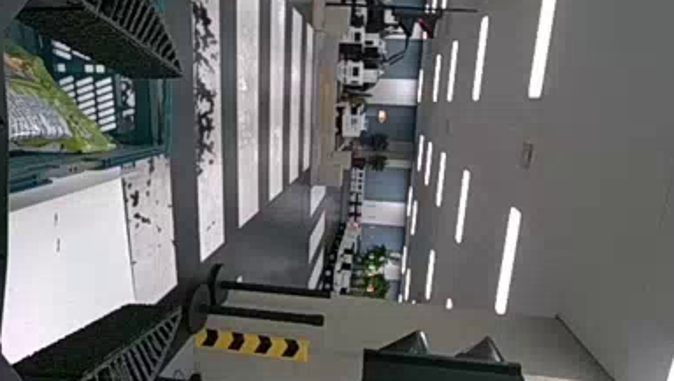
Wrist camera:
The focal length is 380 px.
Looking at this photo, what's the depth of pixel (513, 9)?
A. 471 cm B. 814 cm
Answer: A
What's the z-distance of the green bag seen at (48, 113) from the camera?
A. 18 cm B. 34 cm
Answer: B
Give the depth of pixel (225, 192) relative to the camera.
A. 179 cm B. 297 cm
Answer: B
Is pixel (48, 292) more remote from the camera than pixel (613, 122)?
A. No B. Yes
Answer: A
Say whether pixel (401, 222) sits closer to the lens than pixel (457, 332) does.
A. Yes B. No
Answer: B
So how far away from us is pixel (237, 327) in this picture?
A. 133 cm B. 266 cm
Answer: B
